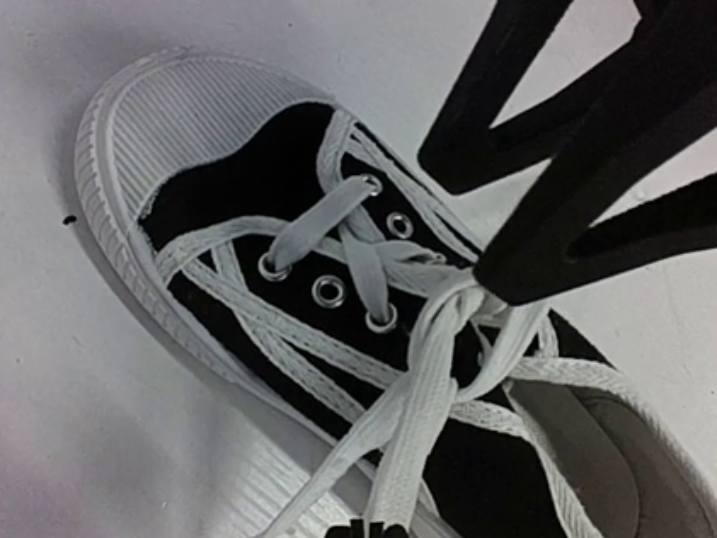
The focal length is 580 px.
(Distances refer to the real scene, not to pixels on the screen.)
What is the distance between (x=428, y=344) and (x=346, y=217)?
0.162ft

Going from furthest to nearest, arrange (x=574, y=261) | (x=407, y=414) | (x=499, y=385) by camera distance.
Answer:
(x=499, y=385)
(x=407, y=414)
(x=574, y=261)

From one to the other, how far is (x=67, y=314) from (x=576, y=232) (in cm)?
15.3

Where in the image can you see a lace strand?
(414, 423)

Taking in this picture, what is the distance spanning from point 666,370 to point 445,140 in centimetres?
21.4

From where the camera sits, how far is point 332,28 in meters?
0.244

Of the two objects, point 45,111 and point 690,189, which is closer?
point 690,189

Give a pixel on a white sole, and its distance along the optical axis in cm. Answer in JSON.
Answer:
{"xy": [157, 150], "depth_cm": 15.4}

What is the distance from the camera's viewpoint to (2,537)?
0.140 meters

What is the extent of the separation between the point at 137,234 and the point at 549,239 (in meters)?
0.111

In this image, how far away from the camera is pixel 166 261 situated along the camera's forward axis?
0.147 m

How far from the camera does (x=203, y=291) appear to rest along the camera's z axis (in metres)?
0.145

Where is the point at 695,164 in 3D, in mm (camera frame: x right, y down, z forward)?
(225, -69, 337)

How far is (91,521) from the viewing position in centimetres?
15.2

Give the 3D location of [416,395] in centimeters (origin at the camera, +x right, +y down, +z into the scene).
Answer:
(1.2, 2.7, 12.0)

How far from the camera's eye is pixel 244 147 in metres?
0.167

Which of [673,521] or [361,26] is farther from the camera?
[361,26]

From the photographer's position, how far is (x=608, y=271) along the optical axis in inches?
3.76

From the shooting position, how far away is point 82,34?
0.198 meters
